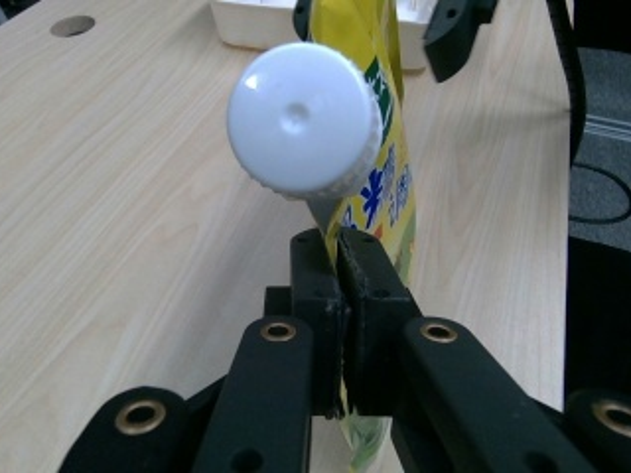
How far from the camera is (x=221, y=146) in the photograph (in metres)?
0.341

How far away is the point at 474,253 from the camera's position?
28.0 centimetres

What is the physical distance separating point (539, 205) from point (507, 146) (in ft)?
0.202

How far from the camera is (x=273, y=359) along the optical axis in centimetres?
6.6

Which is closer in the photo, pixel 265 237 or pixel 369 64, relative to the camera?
pixel 369 64

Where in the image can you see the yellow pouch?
[385,156]

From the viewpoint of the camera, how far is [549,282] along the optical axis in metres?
0.267

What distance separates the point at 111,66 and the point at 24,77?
84 mm

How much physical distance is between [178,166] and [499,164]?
0.245 meters

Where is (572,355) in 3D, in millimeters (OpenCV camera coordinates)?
(208, 97, 356)

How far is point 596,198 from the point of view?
123.6 cm

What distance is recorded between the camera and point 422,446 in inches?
2.76

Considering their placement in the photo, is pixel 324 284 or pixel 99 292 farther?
pixel 99 292

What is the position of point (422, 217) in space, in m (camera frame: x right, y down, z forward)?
(0.073, -0.013, 0.297)

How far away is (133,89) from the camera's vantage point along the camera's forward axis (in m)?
0.388

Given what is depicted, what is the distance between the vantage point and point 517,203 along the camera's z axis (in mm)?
306

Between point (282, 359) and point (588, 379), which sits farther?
point (588, 379)

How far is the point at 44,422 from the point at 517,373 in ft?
0.818
